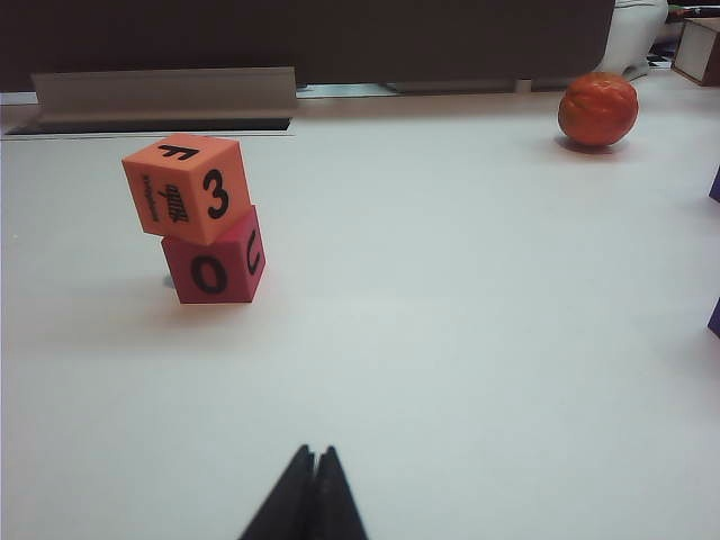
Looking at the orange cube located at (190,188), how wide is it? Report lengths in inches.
2.7 inches
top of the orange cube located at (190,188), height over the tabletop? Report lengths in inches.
It reaches 4.0 inches.
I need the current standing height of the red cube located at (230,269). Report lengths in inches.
It's 2.0 inches tall.
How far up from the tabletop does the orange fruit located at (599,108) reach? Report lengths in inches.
It stands 2.8 inches high.
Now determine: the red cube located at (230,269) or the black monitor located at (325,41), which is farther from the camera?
The farther one is the black monitor.
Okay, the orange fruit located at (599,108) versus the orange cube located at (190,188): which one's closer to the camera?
The orange cube.
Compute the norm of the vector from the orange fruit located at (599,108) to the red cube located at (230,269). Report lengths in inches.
About 15.8 inches apart.
